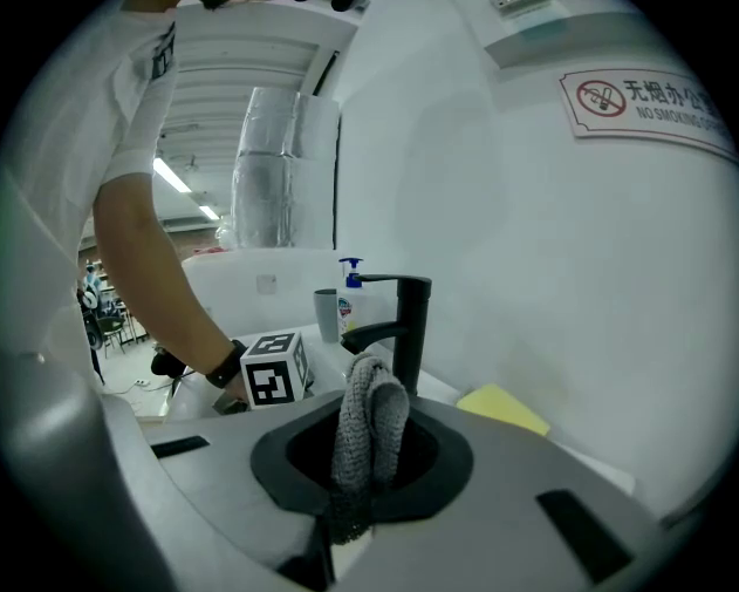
(1) Where along the depth axis is the spot at pixel (x=258, y=188), counting from the camera? I need it in inches. Round it. Just the number.
Solution: 19
(2) From the camera's point of view, which is nearer: the spot at pixel (x=336, y=163) or the spot at pixel (x=431, y=277)?
Solution: spot at pixel (x=431, y=277)
(3) Which one's nearer, the spot at pixel (x=323, y=291) or the spot at pixel (x=340, y=296)?
Solution: spot at pixel (x=340, y=296)
(4) Tell me: the spot at pixel (x=225, y=263) or the spot at pixel (x=473, y=393), which is nearer the camera?
Solution: spot at pixel (x=473, y=393)
(5) Find the distance between the spot at pixel (x=258, y=188) and the spot at pixel (x=431, y=277). I need it in inches. Round it. Just the number.
Solution: 24
(6) So how far is the spot at pixel (x=473, y=393) from the spot at pixel (x=225, y=263)? I need it in inches. Round it. Just the number.
Solution: 25
(7) Now find how far the spot at pixel (x=340, y=296) is from the spot at pixel (x=336, y=163). I need it in inches. Round it. Just the number.
Solution: 23
